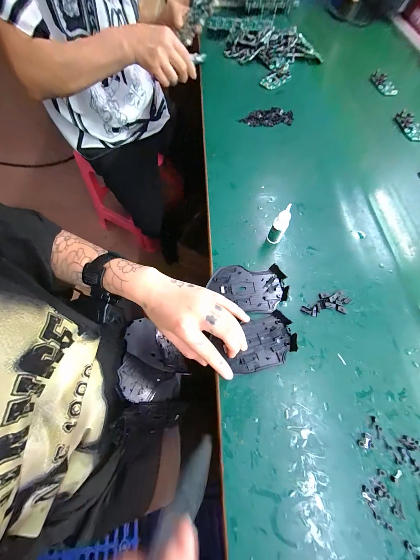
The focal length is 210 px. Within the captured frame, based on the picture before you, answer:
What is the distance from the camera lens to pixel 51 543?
0.817ft

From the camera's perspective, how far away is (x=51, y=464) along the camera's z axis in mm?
233

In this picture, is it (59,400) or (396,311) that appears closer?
(59,400)

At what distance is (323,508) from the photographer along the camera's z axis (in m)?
0.218

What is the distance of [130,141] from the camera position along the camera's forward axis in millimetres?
717

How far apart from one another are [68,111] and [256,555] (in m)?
0.959

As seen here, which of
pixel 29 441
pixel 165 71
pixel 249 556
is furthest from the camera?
pixel 165 71

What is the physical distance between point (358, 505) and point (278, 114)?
66.7 cm

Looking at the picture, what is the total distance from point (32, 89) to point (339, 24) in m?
1.062

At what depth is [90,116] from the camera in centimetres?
61.6

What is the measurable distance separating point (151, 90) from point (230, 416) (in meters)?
0.966

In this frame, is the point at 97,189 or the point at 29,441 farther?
the point at 97,189

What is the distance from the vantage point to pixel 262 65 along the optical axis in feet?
1.900

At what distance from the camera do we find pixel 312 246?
1.138ft

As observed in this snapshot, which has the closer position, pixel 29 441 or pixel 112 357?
pixel 29 441

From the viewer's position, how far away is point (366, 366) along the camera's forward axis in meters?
0.276

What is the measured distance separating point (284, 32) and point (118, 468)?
1041 mm

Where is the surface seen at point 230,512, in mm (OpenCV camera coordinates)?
(21, 237, 215)

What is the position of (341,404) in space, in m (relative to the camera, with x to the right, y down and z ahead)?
(0.160, 0.151, 0.257)

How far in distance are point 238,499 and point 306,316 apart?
222 mm

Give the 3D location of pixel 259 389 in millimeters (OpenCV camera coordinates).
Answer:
(61, 135, 260)

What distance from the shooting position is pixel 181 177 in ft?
2.649

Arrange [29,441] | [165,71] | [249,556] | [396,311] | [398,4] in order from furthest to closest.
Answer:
1. [398,4]
2. [165,71]
3. [396,311]
4. [29,441]
5. [249,556]
